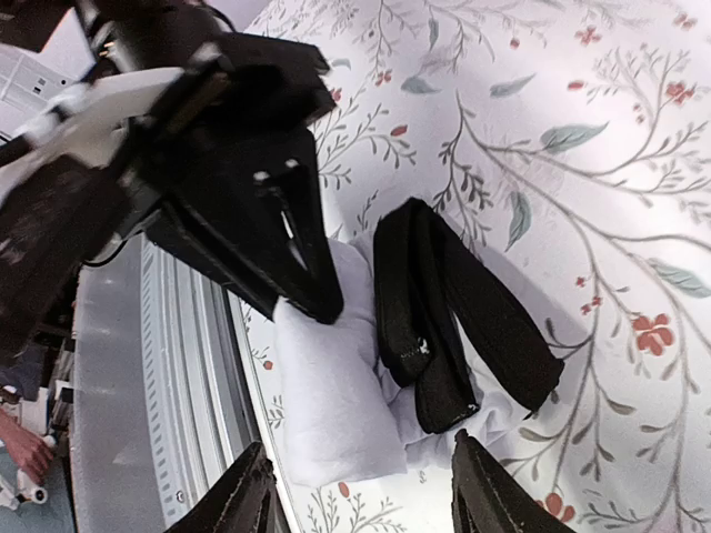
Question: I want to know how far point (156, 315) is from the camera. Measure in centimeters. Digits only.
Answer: 34.1

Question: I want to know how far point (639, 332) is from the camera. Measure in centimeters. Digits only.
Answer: 10.4

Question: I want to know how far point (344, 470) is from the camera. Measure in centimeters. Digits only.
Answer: 10.9

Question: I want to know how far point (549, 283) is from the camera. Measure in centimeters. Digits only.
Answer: 13.1

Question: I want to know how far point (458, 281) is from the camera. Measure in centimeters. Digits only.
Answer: 14.2

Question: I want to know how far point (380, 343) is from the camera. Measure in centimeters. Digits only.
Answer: 14.5

